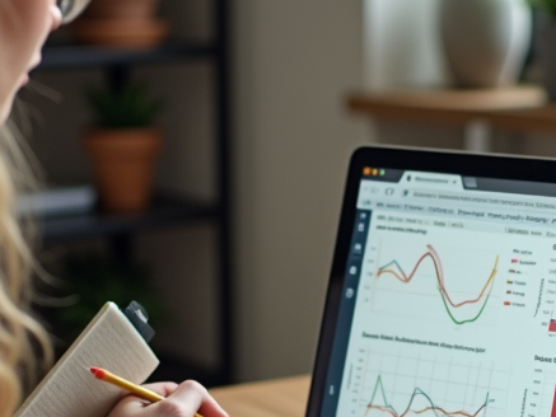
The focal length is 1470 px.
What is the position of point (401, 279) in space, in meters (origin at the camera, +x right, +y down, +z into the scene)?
(0.10, 0.06, 1.18)

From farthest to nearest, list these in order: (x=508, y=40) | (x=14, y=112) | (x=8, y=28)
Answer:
(x=14, y=112) > (x=508, y=40) > (x=8, y=28)

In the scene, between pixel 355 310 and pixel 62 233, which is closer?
pixel 355 310

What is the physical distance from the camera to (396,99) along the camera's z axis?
103 inches

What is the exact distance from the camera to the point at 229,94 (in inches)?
122

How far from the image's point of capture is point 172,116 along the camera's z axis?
3.30 metres

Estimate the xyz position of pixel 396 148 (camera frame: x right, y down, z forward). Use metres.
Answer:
(0.10, -0.05, 1.20)

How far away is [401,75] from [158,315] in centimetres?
78

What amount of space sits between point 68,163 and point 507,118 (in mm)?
1285

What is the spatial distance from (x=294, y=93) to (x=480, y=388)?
185 cm

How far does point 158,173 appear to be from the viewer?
3.35m

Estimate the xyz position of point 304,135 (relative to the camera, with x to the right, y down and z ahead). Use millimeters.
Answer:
(53, -145, 2920)

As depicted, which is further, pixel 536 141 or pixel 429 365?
pixel 536 141

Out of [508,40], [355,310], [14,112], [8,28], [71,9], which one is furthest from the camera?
[14,112]

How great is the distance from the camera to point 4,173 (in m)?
0.80

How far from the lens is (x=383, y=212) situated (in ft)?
3.93

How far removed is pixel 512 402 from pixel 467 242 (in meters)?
0.13

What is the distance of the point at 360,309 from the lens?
119 centimetres

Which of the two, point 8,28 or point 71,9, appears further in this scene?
point 71,9

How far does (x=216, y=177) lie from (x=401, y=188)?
1940 mm

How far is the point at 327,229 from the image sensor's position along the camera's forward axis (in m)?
2.87

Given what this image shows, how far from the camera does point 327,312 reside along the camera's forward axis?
1.20 m

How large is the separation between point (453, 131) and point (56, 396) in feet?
5.37
